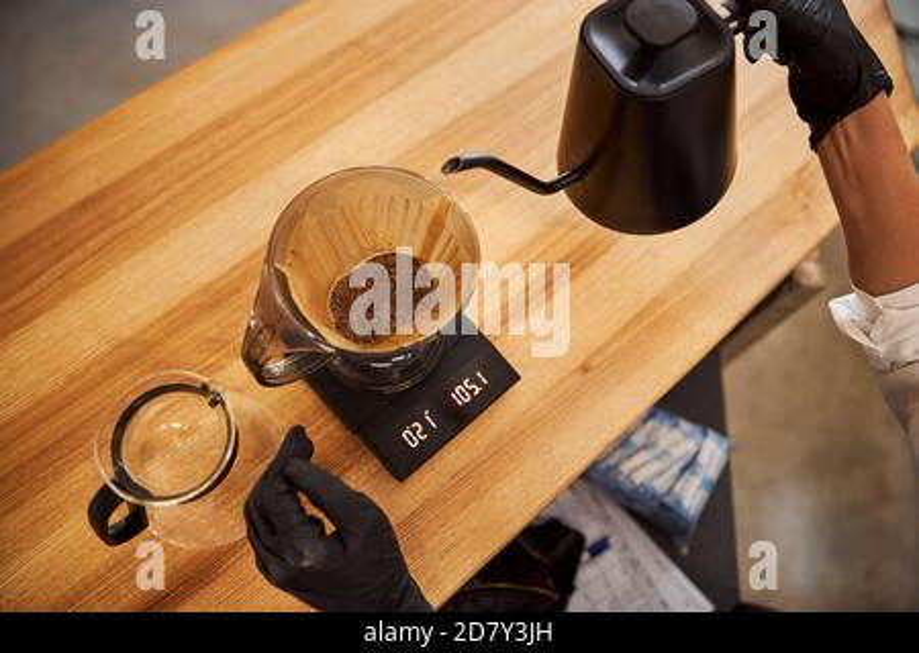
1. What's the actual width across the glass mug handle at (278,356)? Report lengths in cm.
2.7
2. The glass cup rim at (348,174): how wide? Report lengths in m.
0.119
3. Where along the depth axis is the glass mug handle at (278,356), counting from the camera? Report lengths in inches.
30.3
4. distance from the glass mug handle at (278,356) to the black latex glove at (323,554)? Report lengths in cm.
12.5
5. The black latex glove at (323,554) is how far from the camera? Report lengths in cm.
77.8
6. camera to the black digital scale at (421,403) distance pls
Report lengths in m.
0.862
